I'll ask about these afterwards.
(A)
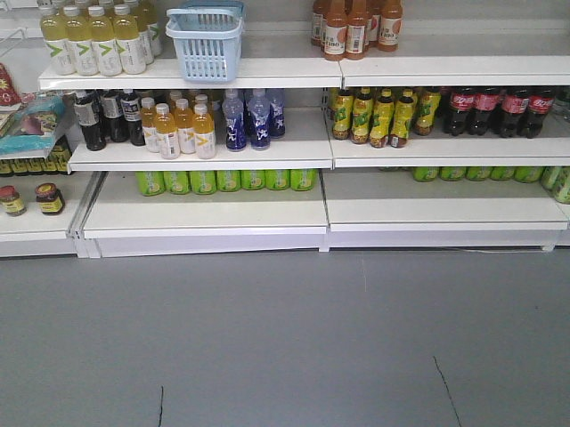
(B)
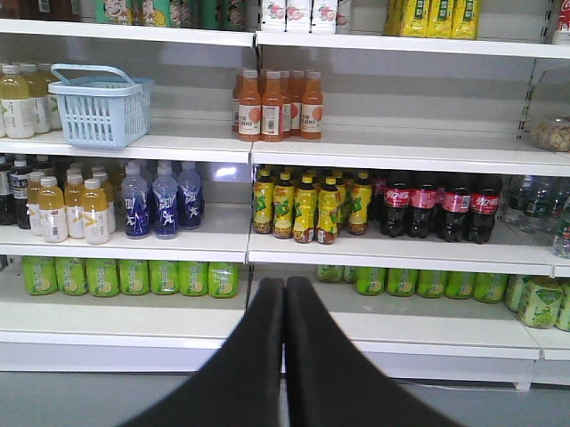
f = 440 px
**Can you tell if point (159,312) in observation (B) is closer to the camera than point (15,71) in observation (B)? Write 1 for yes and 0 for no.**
0

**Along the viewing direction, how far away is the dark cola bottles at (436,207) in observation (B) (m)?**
1.40m

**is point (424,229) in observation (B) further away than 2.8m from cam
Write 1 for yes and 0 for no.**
0

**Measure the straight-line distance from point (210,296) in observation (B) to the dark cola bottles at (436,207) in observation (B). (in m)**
0.80m

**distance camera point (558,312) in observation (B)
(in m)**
1.38m

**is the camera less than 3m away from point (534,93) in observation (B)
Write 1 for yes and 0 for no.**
1

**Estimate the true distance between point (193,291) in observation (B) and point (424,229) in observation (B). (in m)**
0.78m

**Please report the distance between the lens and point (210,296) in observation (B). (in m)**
1.49m

